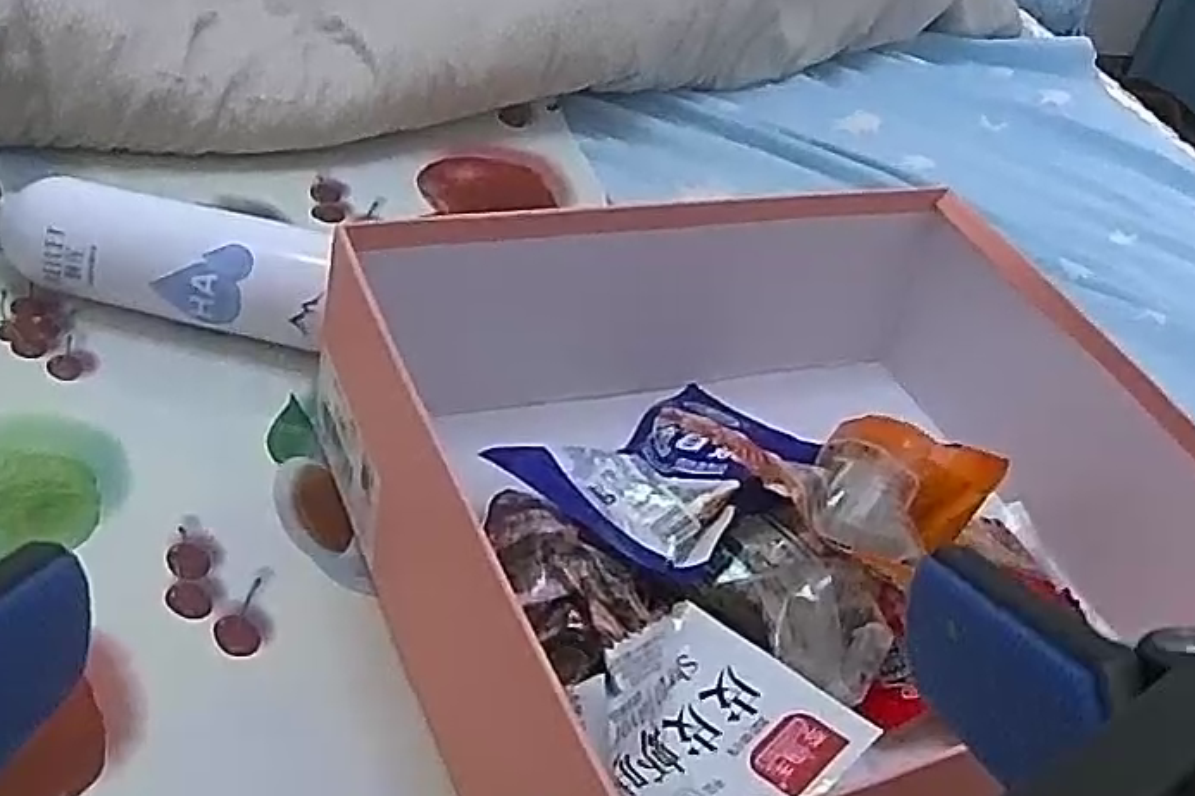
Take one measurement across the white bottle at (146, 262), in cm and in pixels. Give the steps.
Actual span ≈ 6.0 cm
Edge pixels: (137, 315), (158, 196)
Apparent span = √((158 − 137)² + (315 − 196)²) = 121 px
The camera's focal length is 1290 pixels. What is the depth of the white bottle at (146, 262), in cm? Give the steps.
Distance = focal length × actual span / apparent span = 1290 × 6.0 / 121 = 64.0 cm
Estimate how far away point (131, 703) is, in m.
0.458
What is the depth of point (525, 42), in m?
0.810
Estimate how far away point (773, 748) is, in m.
0.444
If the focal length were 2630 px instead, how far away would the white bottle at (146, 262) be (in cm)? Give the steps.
Distance = focal length × actual span / apparent span = 2630 × 6.0 / 121 = 130.4 cm
